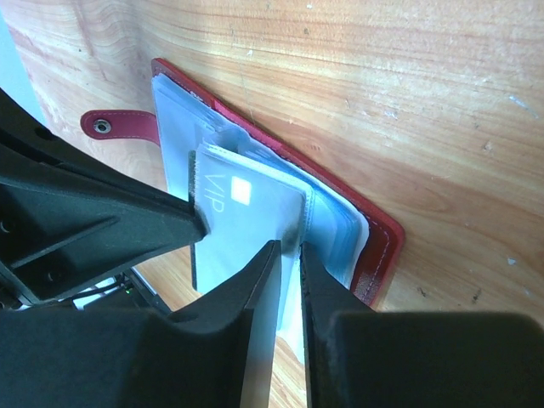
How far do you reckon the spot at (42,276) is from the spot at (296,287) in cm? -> Roughly 11.6 cm.
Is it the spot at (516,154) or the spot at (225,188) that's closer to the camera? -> I'd say the spot at (516,154).
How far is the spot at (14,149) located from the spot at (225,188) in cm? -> About 9.1 cm apart.
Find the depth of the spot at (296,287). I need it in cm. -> 16.2 cm from the camera.
